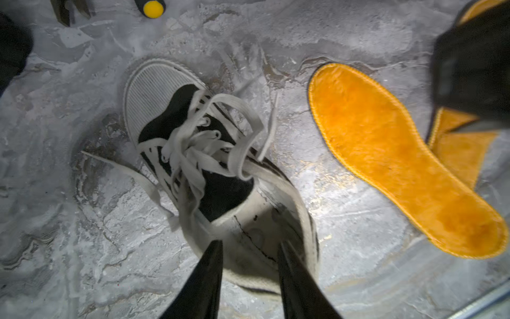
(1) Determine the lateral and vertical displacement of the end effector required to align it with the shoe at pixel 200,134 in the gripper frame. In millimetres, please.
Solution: left by 37 mm, then up by 38 mm
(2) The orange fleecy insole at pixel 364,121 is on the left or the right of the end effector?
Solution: right
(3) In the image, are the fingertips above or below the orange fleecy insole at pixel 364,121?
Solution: below
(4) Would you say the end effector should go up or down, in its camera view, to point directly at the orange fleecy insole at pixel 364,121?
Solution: up
